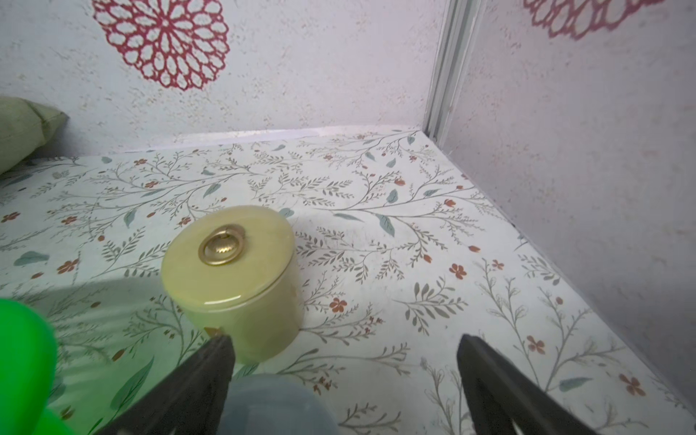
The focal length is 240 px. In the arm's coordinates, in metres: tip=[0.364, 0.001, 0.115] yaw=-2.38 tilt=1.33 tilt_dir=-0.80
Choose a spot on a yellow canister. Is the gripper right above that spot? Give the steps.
Yellow canister: pixel (233, 278)
Where the gripper would land: (347, 422)
Gap right in the picture ≈ -0.065 m
Gap up in the picture ≈ 0.043 m
Picture right, in the arm's axes = (cos(yaw), sin(yaw)) = (cos(-2.38), sin(-2.38)) = (-0.724, -0.690)
Picture up, in the arm's axes = (-sin(yaw), cos(yaw)) = (0.690, -0.724)
Move = gap right * picture right + gap up * picture up = -0.065 * (-0.724, -0.690) + 0.043 * (0.690, -0.724) = (0.077, 0.014) m
Target = tip + move = (0.364, 0.001) + (0.077, 0.014) = (0.441, 0.015) m
Length of the move = sqrt(0.077^2 + 0.014^2) = 0.078 m
Lined up (within 0.02 m)? 0.078 >= 0.02, so no
